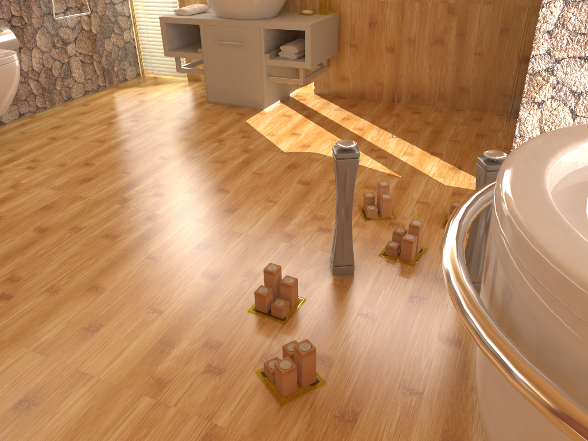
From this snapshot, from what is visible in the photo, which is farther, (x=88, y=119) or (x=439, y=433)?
(x=88, y=119)

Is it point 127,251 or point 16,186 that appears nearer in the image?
point 127,251

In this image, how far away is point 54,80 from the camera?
11.8ft

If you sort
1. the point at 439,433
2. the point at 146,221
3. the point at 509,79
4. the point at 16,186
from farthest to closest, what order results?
the point at 509,79 > the point at 16,186 > the point at 146,221 > the point at 439,433

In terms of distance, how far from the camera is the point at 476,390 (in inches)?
39.3

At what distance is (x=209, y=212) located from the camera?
7.29ft

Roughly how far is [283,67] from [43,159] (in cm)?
171

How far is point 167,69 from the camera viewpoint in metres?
4.31

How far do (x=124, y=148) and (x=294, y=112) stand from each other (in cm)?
115

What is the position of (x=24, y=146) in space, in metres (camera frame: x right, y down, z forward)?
(-1.57, -0.43, 2.98)

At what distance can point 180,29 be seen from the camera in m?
3.69

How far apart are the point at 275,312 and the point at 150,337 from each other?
0.39m

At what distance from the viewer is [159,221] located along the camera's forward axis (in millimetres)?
2158

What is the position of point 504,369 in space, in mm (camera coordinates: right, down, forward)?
(273, 193, 660)

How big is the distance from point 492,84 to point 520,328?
2666mm

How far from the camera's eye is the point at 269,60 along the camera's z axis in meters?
3.32

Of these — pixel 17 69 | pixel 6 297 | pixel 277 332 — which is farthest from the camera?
pixel 17 69

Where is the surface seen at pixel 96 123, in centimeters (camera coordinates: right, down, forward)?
(-129, -63, 331)

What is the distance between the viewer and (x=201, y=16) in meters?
3.47

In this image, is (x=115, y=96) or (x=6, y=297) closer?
(x=6, y=297)

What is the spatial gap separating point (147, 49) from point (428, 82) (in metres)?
2.56

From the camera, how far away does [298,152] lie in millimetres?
2813

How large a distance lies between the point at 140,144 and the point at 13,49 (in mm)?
1029
